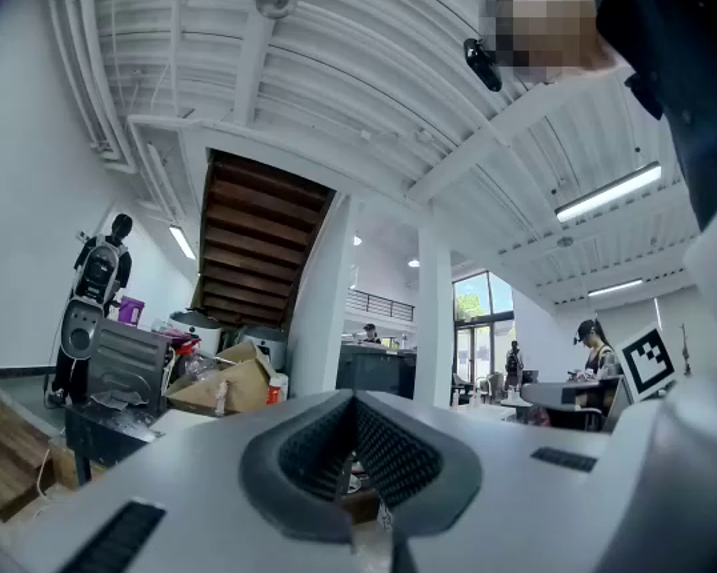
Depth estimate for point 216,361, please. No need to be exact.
4 feet.
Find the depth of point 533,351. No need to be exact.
15 feet.
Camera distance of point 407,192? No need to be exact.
6 feet.
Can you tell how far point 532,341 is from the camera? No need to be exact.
16 feet.
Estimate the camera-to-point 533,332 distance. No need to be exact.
16 feet.
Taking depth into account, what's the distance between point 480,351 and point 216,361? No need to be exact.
25 feet.
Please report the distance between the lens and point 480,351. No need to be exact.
21 feet.
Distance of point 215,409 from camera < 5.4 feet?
Yes.
